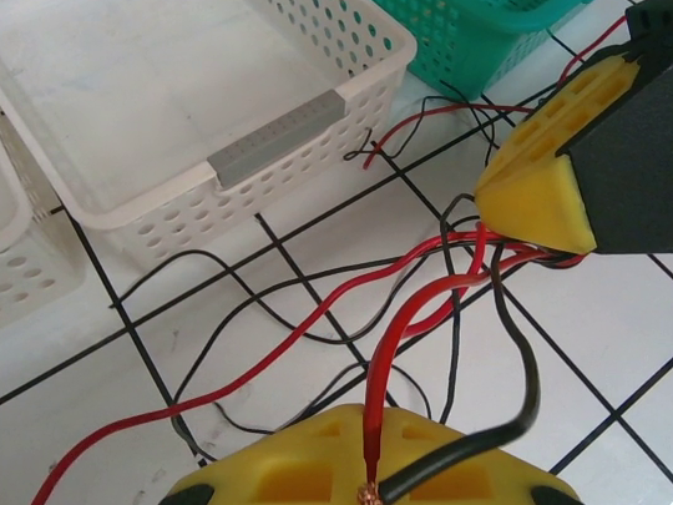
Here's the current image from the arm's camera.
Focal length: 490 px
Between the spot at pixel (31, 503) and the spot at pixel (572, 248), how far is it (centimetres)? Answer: 27.5 centimetres
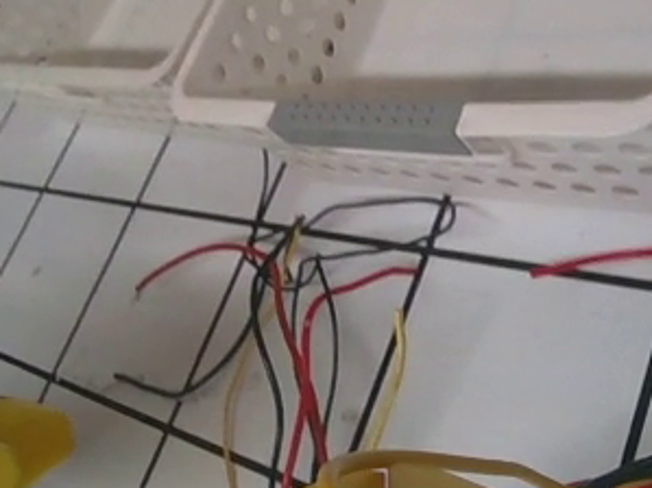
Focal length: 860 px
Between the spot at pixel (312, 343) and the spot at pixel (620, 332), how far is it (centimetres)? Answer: 12.8 centimetres
